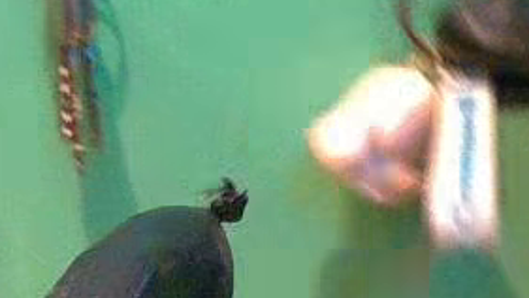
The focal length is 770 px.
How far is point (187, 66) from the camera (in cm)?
20.7
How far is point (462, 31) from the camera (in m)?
0.207
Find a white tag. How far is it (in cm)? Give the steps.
Position in the image: (392, 106)
Edge pixels: (343, 182), (434, 91)
Size in pixels = √((434 − 343)² + (182 − 91)²) = 129 px
Real size ≈ 3.7 cm
Distance = focal length × real size ÷ size in pixels = 770 × 3.7 ÷ 129 = 22.1 cm
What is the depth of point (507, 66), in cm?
20.6
